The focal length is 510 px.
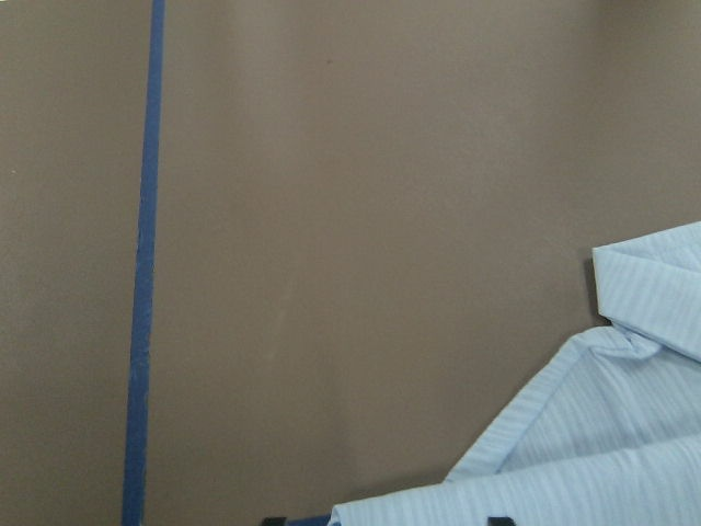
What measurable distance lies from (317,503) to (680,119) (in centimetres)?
30.8

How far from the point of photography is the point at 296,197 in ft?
0.98

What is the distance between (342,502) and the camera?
0.23 meters

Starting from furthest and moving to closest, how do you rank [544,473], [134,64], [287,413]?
[134,64]
[287,413]
[544,473]

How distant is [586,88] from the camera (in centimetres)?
33.0

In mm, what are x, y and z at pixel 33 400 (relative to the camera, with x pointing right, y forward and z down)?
(-157, 251, 67)

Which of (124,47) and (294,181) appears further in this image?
(124,47)

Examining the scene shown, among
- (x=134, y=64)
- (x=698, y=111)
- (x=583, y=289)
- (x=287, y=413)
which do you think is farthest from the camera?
(x=134, y=64)

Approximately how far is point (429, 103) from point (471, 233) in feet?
0.33

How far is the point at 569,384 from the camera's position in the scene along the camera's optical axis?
0.24m

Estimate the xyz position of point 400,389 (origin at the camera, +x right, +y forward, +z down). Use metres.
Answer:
(0.024, 0.247, 0.060)

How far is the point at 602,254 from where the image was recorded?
0.27 meters

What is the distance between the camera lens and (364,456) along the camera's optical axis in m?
0.23

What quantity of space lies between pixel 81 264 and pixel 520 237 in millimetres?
245

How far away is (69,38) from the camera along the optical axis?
1.220 ft

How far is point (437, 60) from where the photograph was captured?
0.35 metres

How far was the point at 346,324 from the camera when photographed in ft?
0.86

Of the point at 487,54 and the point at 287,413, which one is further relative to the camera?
the point at 487,54

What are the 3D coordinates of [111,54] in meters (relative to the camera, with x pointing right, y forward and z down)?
(-0.171, 0.363, -0.151)

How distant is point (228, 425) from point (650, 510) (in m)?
0.18

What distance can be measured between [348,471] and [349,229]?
0.13 meters

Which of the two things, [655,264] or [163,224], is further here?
[163,224]

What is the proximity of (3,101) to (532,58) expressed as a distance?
0.36 m
